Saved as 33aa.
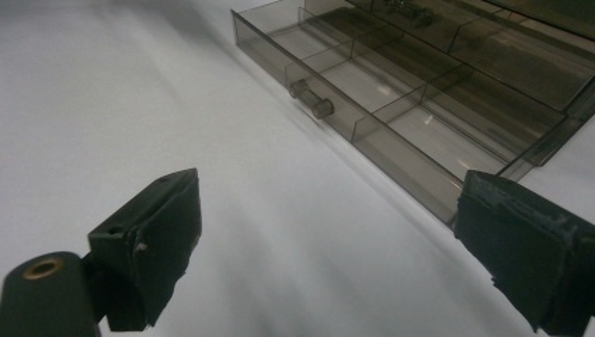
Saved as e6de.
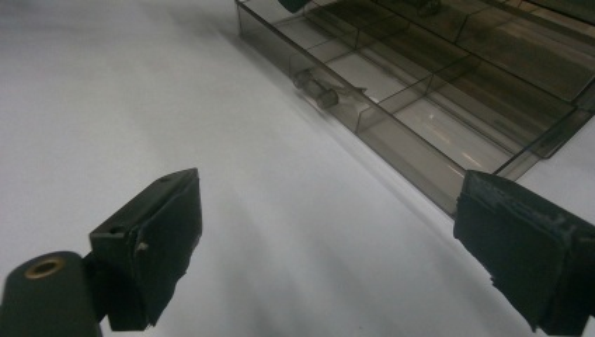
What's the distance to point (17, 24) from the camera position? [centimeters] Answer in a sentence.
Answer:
Looking through the camera, point (17, 24) is about 26.4 centimetres away.
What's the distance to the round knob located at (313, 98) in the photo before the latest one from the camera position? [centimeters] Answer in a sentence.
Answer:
The camera is separated from the round knob located at (313, 98) in the photo before the latest one by 19.5 centimetres.
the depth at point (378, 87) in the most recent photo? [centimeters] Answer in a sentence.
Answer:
Point (378, 87) in the most recent photo sits 22.1 centimetres from the camera.
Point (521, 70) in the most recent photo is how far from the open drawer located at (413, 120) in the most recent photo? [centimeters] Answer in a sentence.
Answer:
The actual distance between the open drawer located at (413, 120) in the most recent photo and point (521, 70) in the most recent photo is close to 6.3 centimetres.
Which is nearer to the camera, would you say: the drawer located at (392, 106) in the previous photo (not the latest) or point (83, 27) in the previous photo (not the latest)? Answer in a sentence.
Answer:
Comparing how far the drawer located at (392, 106) in the previous photo (not the latest) and point (83, 27) in the previous photo (not the latest) are from the camera, the nearer is the drawer located at (392, 106) in the previous photo (not the latest).
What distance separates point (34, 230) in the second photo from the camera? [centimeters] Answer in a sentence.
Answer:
The distance between the lens and point (34, 230) in the second photo is 14.4 centimetres.
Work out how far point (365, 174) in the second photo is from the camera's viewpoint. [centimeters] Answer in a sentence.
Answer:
Relative to the camera, point (365, 174) in the second photo sits at a depth of 17.0 centimetres.
